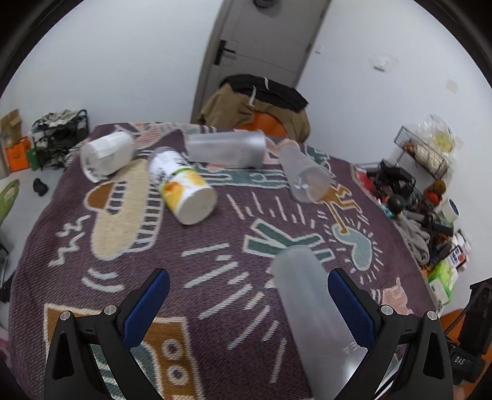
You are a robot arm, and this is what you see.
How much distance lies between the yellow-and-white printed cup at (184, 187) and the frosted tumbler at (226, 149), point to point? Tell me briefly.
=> Best guess: 167 mm.
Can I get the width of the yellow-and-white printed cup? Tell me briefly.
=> 59 mm
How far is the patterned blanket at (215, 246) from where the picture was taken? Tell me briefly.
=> Depth: 246 mm.
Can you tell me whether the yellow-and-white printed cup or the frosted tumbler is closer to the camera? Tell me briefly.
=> The yellow-and-white printed cup.
